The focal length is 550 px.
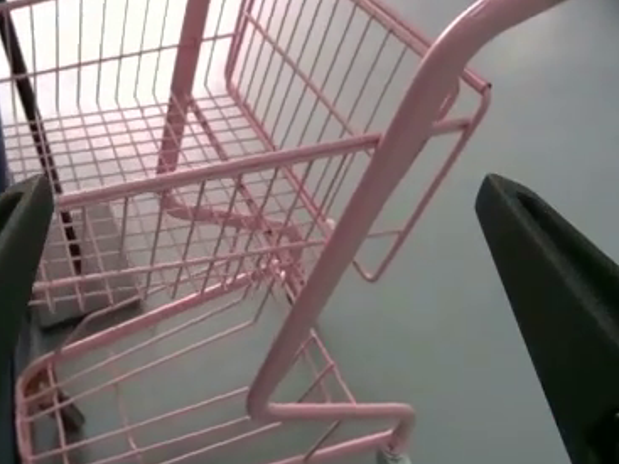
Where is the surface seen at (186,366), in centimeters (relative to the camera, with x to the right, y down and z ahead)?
(-23.3, 25.3, 101.7)

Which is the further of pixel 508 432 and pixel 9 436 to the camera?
pixel 508 432

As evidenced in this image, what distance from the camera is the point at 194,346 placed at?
103.2 cm

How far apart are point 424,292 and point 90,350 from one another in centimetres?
71.6

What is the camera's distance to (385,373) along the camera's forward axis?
113.1cm

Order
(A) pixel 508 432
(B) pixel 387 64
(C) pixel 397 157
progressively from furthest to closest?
(B) pixel 387 64 → (A) pixel 508 432 → (C) pixel 397 157

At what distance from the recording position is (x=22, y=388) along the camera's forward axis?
0.84 metres

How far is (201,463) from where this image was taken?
919 millimetres

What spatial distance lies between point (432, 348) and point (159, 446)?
0.58m

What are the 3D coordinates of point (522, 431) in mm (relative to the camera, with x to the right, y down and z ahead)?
(377, 362, 1096)

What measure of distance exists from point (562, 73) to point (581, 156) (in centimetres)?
42.5

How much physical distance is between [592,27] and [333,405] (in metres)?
2.00

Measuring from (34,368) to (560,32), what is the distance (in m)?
2.08

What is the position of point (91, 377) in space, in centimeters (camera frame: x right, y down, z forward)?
(-40.2, 26.9, 97.7)

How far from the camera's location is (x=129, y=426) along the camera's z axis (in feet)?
3.02

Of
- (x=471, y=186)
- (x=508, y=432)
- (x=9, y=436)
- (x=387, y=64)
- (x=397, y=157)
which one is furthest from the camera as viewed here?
(x=387, y=64)

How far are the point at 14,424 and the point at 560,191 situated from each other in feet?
4.59

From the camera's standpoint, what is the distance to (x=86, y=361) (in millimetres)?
992

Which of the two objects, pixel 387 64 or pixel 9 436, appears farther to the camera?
pixel 387 64

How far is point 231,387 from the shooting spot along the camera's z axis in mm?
1010

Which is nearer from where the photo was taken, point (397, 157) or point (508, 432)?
point (397, 157)

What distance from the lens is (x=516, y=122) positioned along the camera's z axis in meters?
1.75

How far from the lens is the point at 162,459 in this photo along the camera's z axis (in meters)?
0.90
